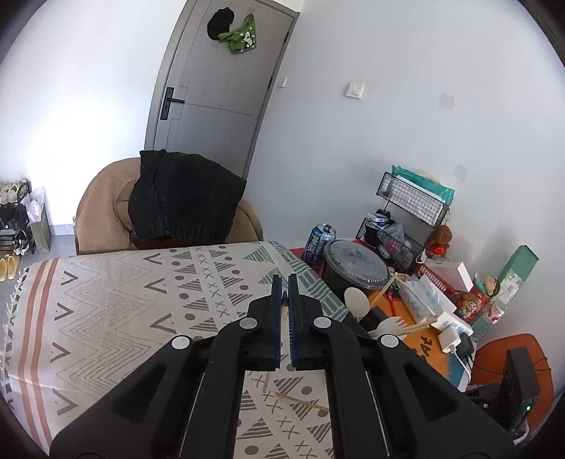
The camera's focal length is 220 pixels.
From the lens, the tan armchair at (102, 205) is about 36.8 centimetres away.
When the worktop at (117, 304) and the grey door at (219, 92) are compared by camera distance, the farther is the grey door.
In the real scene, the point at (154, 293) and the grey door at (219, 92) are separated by 148.4 centimetres, point to point.
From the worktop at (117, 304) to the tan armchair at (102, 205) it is 24.1 centimetres.
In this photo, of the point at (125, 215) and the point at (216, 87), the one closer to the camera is the point at (125, 215).
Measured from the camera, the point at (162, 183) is 45.1 centimetres away.
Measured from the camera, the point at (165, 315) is 29.9 centimetres away.
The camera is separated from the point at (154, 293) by 32.5 centimetres.
